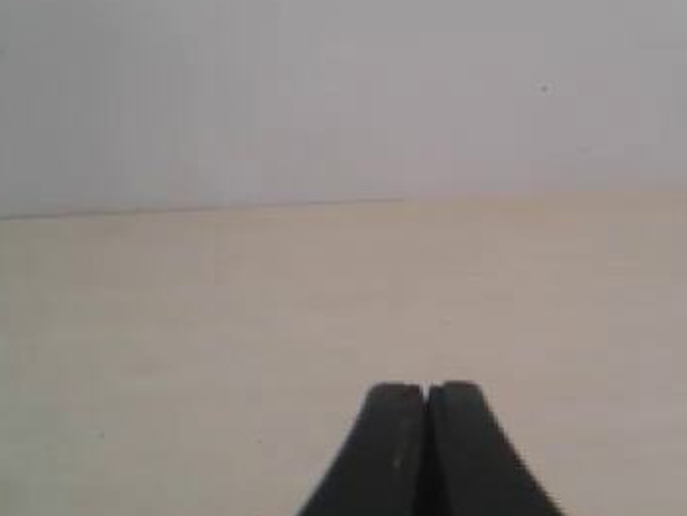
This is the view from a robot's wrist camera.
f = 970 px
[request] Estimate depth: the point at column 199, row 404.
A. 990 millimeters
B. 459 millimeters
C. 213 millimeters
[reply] B. 459 millimeters
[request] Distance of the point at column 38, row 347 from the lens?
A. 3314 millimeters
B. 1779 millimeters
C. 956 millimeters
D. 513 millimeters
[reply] D. 513 millimeters
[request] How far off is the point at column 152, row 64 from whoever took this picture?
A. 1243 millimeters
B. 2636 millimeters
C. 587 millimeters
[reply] C. 587 millimeters
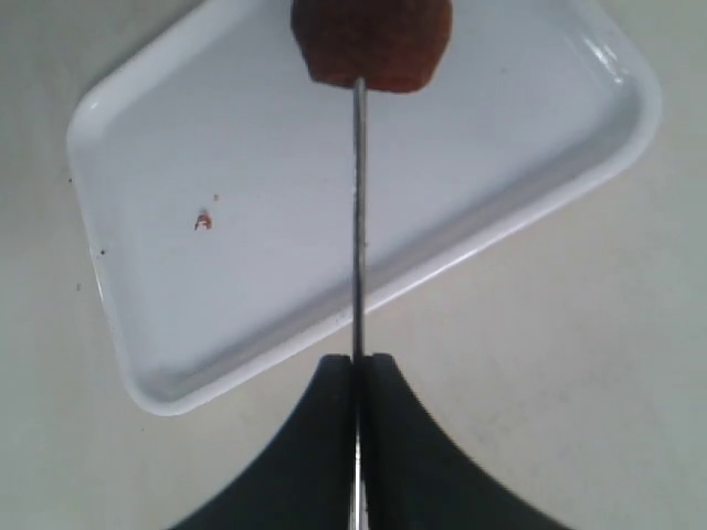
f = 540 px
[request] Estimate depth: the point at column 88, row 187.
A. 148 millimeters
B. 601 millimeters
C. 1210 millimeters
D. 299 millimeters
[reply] D. 299 millimeters
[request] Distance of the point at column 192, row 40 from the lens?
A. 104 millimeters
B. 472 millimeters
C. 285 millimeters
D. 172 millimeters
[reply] C. 285 millimeters
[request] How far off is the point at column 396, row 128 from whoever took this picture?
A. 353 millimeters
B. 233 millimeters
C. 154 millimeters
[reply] B. 233 millimeters
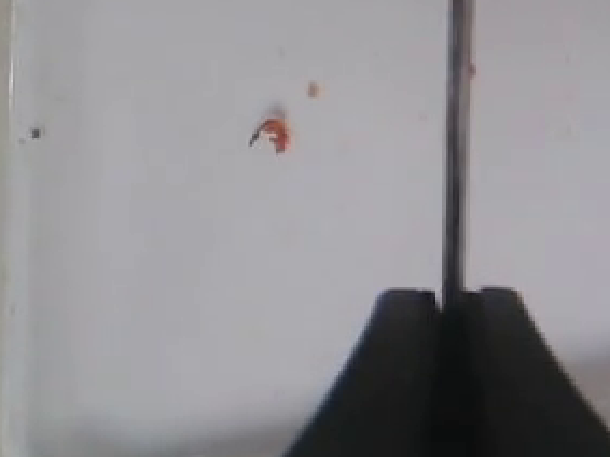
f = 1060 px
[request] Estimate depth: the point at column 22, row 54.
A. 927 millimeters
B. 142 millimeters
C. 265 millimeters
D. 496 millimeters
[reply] C. 265 millimeters
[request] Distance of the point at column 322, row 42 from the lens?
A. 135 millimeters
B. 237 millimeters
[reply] B. 237 millimeters
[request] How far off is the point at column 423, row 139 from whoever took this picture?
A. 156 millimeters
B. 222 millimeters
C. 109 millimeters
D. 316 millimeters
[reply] B. 222 millimeters
